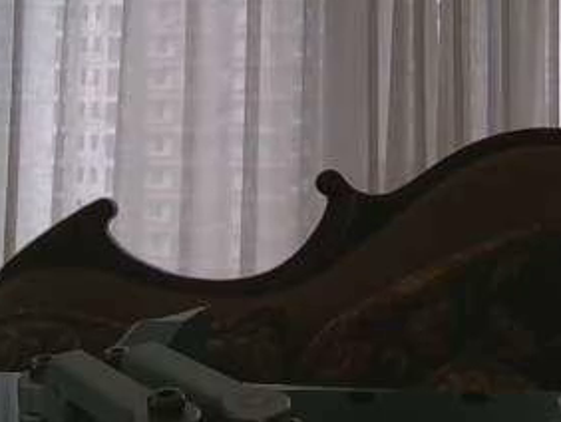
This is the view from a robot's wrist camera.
How far does the camera sit from point 172,192? Tell me briefly. That's 2.42m.
i need the depth for point 20,307
Tell me briefly. It's roughly 1.81m from the lens.
Can you tell me whether point 390,82 or point 510,251 is closer to the camera? Tell me briefly. Point 510,251 is closer.
Length of the straight line joining point 390,82 and point 293,108? Tell me briefly. The distance is about 0.30m.
Report the depth difference of point 293,108 with respect to point 319,277. Tell me briefly. by 0.59m
Please tell me the depth of point 94,14 as seen from the camera. Tell me briefly. About 2.44m.
